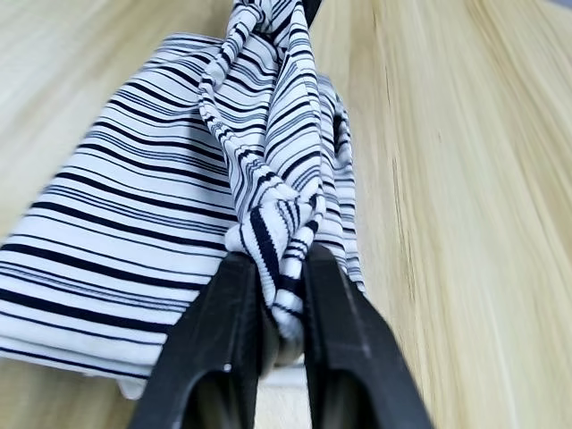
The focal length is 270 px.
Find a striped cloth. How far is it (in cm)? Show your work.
Pixel: (203, 180)
Endpoints: (34, 202), (352, 175)
Size in the image = √((352 - 34)² + (202 - 175)²) = 319 px
Physical size ≈ 17.4 cm
Depth = focal length · physical size / size in the image = 270 · 17.4 / 319 = 14.7 cm
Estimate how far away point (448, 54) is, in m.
0.323
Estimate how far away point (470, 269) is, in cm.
18.2
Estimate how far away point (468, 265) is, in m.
0.184
